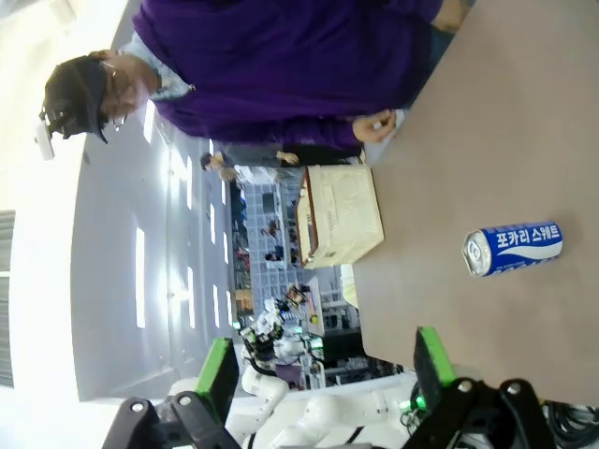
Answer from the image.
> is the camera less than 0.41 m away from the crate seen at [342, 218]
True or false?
False
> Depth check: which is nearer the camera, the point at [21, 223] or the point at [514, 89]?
The point at [514, 89], it seems.
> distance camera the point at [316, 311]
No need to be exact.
3.0 m, roughly.
